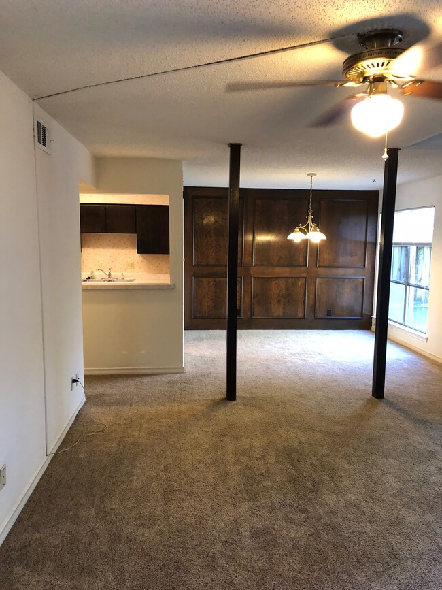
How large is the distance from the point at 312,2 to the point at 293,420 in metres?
3.02

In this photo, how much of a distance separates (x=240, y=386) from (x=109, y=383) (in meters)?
1.42

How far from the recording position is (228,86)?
94.0 inches

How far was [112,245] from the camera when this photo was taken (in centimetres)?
627

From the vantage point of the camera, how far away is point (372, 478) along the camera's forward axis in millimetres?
2725

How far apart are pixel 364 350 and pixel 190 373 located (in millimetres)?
2680

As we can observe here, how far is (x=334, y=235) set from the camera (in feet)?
24.3

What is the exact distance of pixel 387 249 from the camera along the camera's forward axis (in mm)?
4070

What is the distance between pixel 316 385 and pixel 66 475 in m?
2.73

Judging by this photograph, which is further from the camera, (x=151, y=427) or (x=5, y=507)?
(x=151, y=427)

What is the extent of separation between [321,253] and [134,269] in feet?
10.9

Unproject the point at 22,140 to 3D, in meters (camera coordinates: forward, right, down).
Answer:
(2.47, -1.19, -0.92)

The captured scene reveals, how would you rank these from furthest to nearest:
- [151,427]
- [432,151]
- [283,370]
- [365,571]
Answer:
[283,370]
[432,151]
[151,427]
[365,571]

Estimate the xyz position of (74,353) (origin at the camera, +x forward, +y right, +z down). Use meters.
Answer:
(3.71, -1.31, 0.52)

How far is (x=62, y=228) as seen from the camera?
10.9ft

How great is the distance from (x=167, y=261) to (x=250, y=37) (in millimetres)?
4731

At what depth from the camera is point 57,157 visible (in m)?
3.19

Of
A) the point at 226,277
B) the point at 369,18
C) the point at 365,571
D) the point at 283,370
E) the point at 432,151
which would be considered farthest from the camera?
the point at 226,277

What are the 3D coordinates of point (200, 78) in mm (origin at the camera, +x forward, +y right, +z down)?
(2271, -114, -1184)

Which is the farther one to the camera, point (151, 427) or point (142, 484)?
point (151, 427)

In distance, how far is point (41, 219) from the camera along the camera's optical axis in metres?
2.80

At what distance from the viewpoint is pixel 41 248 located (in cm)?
280

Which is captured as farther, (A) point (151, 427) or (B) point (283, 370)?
(B) point (283, 370)
